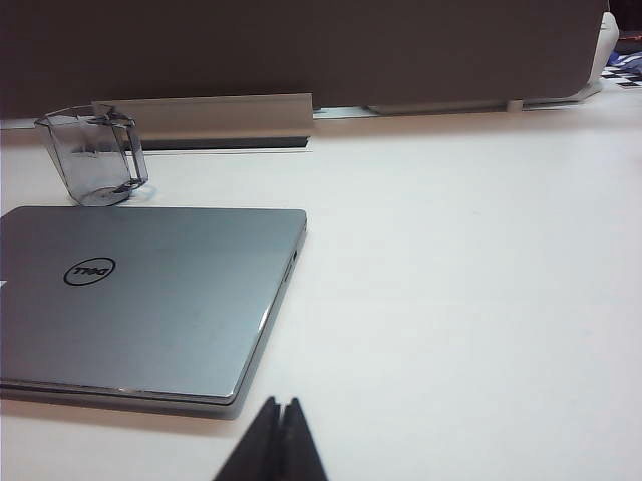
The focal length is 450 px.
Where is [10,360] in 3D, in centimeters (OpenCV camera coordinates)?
(-20.7, 7.9, 29.8)

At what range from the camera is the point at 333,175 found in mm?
568

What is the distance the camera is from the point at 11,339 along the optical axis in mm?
315

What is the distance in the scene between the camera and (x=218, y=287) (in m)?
0.353

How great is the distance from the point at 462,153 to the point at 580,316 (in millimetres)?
323

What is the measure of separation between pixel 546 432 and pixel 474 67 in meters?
0.586

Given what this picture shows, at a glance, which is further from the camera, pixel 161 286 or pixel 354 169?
pixel 354 169

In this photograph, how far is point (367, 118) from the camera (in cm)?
76.0

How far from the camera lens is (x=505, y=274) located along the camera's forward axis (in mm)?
373

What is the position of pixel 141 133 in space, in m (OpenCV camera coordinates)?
(-0.313, -0.178, 0.775)

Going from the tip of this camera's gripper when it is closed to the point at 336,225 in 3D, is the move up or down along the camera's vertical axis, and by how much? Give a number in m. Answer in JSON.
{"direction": "up", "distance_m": 0.050}

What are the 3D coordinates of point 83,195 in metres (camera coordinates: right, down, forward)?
(-0.274, -0.049, 0.517)

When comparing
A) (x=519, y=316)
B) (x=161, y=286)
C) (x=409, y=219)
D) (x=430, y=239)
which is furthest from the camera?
(x=409, y=219)

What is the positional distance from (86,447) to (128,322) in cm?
8.7

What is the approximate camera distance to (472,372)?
0.948 ft

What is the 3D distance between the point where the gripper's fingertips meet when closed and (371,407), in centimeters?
19.0

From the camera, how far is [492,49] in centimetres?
67.8

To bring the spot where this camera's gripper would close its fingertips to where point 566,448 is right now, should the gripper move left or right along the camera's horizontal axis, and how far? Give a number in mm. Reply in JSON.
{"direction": "right", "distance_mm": 135}

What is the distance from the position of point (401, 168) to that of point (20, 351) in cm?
43.3

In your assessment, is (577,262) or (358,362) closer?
(358,362)

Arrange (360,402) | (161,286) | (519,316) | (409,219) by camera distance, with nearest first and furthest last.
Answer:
(360,402) → (519,316) → (161,286) → (409,219)

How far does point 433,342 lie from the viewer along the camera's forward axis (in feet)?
1.029

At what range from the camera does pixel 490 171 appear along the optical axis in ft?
1.790

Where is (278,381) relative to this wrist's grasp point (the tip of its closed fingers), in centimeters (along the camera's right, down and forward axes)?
(-2.2, 5.4, 19.7)

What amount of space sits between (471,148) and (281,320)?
15.67 inches

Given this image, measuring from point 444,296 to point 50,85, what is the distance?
2.558ft
